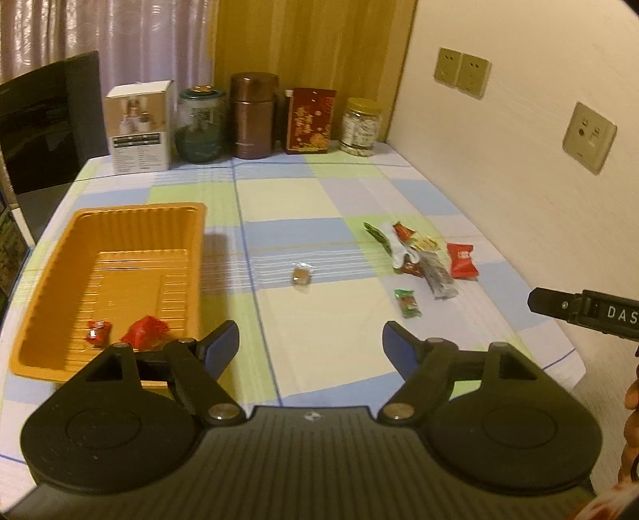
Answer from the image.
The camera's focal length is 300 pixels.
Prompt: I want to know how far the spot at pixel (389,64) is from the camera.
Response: Roughly 68.8 centimeters.

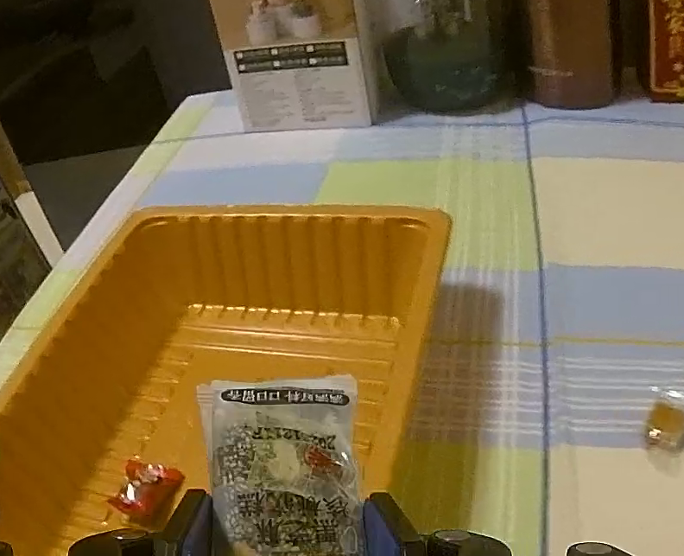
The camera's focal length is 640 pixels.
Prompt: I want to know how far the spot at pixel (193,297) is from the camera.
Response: Roughly 43.8 centimeters.

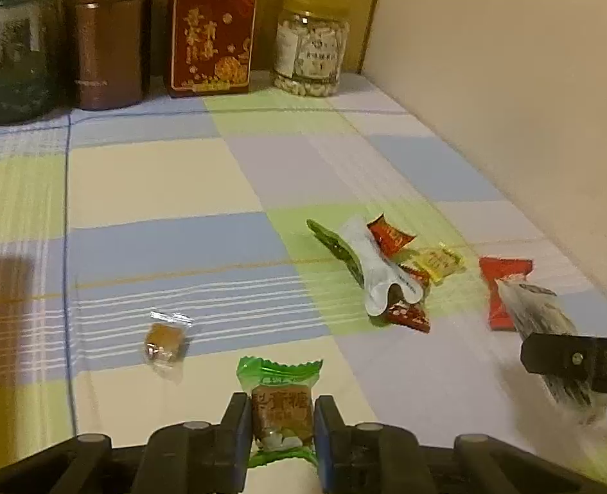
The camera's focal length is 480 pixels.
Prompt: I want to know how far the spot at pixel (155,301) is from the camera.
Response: Roughly 32.2 centimeters.

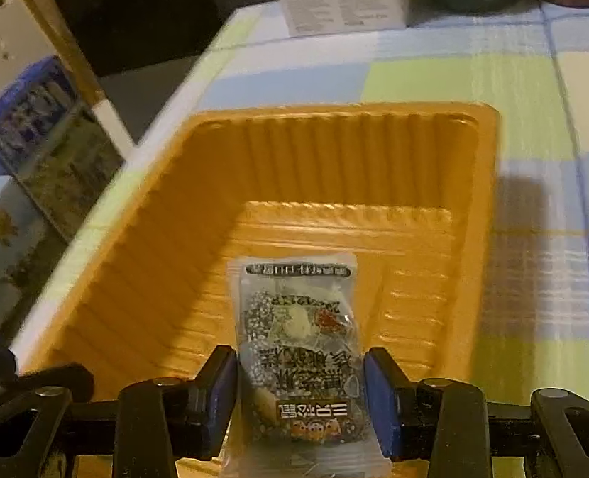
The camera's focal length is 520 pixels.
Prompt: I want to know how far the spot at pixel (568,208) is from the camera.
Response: Roughly 30.5 centimeters.

